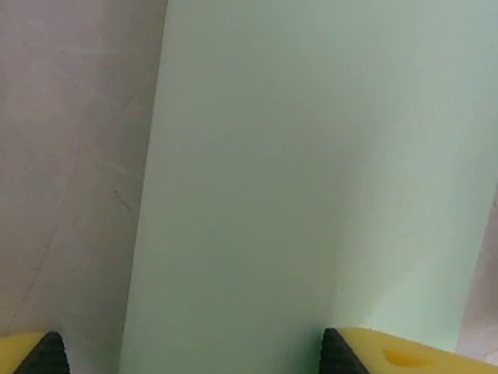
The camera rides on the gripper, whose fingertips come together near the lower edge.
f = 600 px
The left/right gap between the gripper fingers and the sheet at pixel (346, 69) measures 0.027 m right.
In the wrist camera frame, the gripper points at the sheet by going up.
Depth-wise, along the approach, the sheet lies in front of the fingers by 0.029 m.
